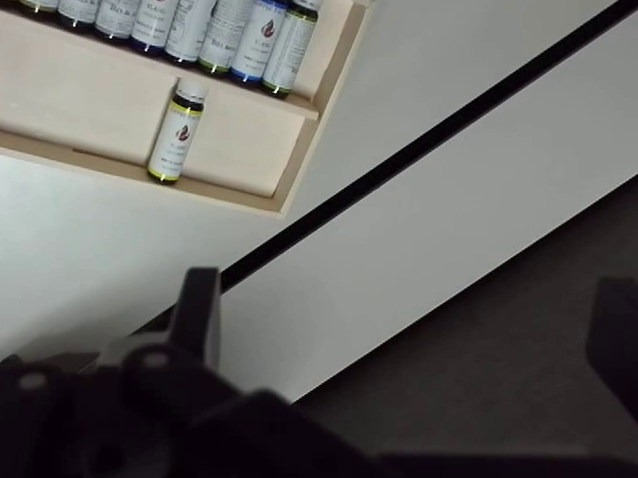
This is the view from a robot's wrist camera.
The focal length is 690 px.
Query: For this image, is the camera closer to the spot at pixel (485, 435) or not, when compared with the spot at pixel (371, 28)?
Result: No.
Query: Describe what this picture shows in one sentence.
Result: A tilted wrist or gripper camera view shows small labelled bottles in a pale wooden rack on a white surface, with dark gripper parts at the bottom and right edges.
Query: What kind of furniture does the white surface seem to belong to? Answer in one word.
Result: Table
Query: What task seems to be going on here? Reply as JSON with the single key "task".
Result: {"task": "picking up or placing small bottles in a wooden rack"}
Query: Depth ordering question: the single bottle located at (175, 137) in front of the spot at pixel (559, 400) relative to the camera?
Result: Yes.
